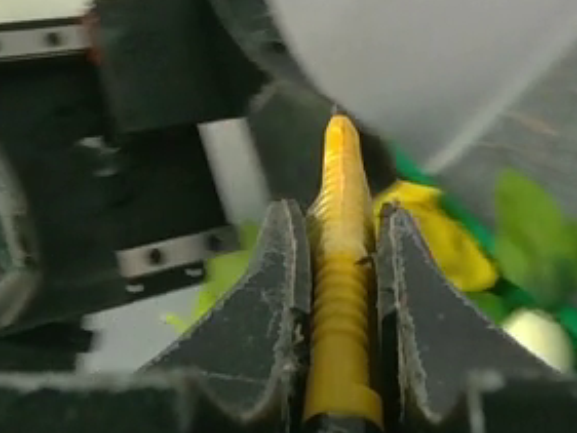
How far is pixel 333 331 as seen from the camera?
0.103 m

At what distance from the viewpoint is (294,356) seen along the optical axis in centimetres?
8.8

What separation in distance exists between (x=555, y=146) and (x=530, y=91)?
3.13 inches

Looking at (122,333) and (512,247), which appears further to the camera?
(122,333)

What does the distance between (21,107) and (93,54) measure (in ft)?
0.094

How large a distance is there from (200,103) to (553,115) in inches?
20.50

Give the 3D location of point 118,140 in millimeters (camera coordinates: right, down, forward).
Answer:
(-54, -25, 260)

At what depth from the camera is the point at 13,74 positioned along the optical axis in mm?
258

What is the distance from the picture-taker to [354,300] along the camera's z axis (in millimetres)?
111

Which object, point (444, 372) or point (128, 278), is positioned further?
point (128, 278)

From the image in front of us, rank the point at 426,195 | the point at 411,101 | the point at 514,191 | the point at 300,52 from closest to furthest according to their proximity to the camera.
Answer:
the point at 514,191 → the point at 426,195 → the point at 300,52 → the point at 411,101

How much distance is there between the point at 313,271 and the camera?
0.387ft

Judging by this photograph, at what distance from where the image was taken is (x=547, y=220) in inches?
20.75

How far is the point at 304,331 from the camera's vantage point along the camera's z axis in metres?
0.097

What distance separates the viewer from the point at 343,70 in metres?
0.767

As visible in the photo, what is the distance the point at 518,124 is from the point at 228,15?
0.523 meters

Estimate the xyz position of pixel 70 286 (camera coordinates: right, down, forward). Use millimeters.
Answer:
(-62, 19, 241)

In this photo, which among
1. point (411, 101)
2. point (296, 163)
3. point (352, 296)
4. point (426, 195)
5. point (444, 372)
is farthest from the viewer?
point (411, 101)

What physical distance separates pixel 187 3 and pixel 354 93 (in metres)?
0.518

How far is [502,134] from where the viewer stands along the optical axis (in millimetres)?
743

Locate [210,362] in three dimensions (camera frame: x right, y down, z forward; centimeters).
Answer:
(-0.8, 1.5, 8.4)

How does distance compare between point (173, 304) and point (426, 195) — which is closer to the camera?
point (426, 195)
